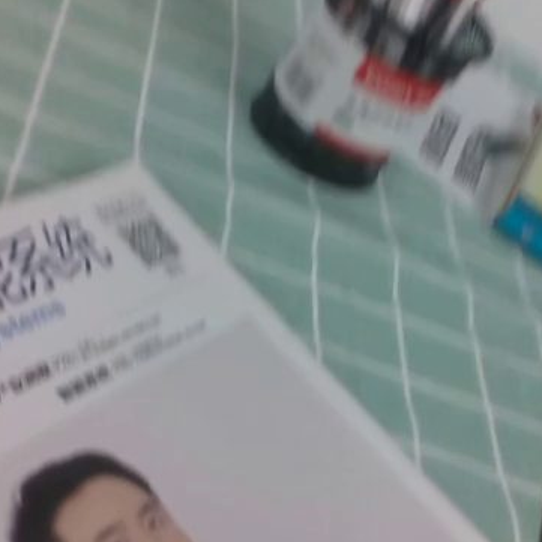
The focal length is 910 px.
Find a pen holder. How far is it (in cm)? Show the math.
Position in the image: (361, 80)
Endpoints: (299, 39), (429, 116)
Size in the image = √((429 − 299)² + (116 − 39)²) = 151 px
True size ≈ 7.9 cm
Distance from the camera = focal length × true size ÷ size in the image = 910 × 7.9 ÷ 151 = 47.6 cm
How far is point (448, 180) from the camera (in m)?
0.562
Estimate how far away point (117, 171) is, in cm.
38.3
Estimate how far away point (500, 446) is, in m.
0.421
